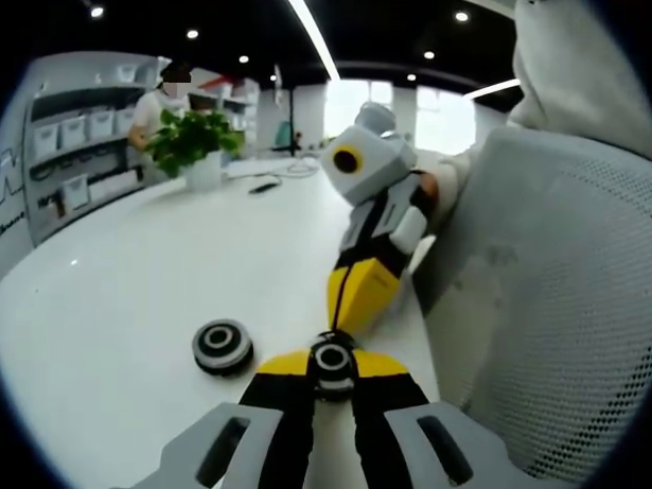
### What's the camera-distance offset of the spot at (x=337, y=108) beyond the spot at (x=443, y=230) in inches? Leave out the unit.
173.6

### Give the depth of the spot at (x=229, y=282) relative to the camera. Report lengths in inches. Leave out the unit.
8.7

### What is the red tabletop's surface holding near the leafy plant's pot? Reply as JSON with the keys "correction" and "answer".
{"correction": "The tabletop is white, not red.", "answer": "A small dark object and a cable lie on the table near the pot."}

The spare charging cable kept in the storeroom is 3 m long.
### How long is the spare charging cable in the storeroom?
3 m

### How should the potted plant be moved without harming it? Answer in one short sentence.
Lift it by the pot with a steady grip and keep it upright, without pulling on the leaves.

### Taking 24 inches as the threshold, is the spot at (x=258, y=212) beyond it from the camera? Write 1 for yes and 0 for no.
0

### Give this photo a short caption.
Two grippers at work on a table

### How far is the wheel at (x=333, y=359) from me, looking through this camera in inches? Leave out the unit.
4.9

